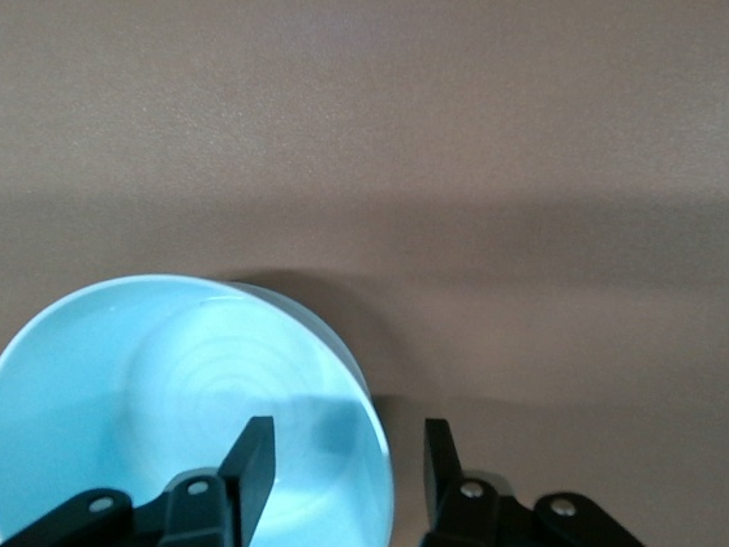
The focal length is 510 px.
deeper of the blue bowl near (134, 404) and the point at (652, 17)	The blue bowl near (134, 404)
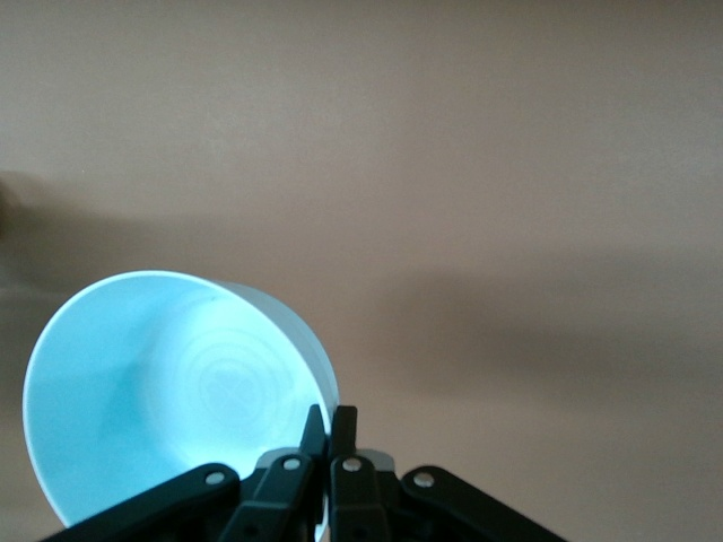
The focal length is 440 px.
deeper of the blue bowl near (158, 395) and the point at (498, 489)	The point at (498, 489)
